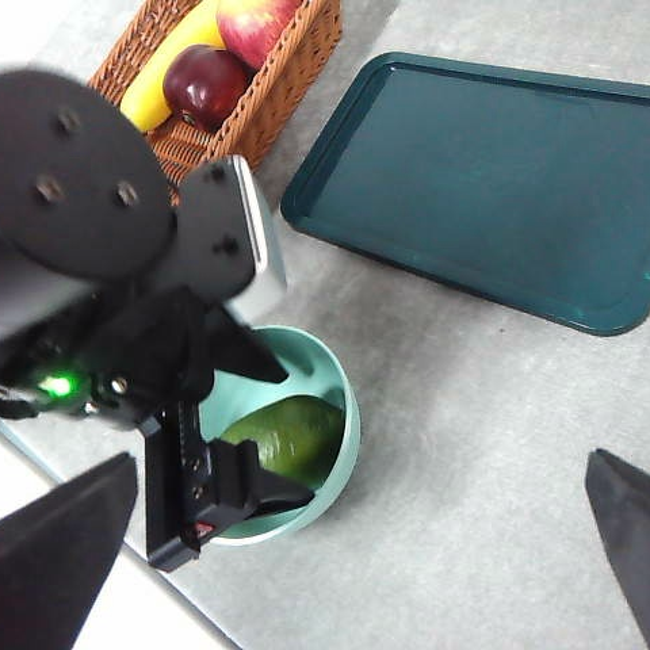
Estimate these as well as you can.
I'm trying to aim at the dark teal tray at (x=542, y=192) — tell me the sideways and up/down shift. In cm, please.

right 11.2 centimetres and up 1.0 centimetres

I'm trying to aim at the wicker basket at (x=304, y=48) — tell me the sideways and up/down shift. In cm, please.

left 4.4 centimetres and up 9.9 centimetres

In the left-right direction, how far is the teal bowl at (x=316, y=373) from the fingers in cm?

left 2.7 centimetres

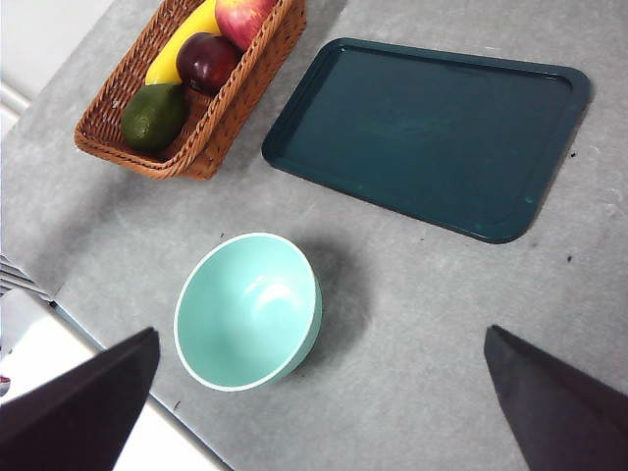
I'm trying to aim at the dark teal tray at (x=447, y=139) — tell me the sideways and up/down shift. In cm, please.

right 10.8 centimetres and up 1.0 centimetres

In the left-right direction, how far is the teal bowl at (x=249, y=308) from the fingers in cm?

left 6.3 centimetres

